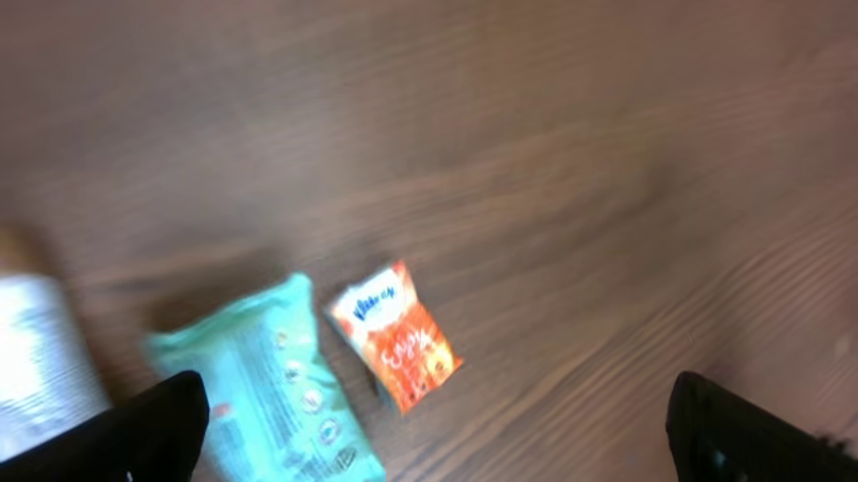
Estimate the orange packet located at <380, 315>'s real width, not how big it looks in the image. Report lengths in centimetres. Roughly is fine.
4
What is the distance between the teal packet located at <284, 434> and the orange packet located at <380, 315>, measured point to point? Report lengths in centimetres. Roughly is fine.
7
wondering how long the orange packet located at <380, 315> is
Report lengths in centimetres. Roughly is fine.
7
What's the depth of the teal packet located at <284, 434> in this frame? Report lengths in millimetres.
213
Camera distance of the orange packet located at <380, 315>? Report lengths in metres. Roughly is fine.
0.23
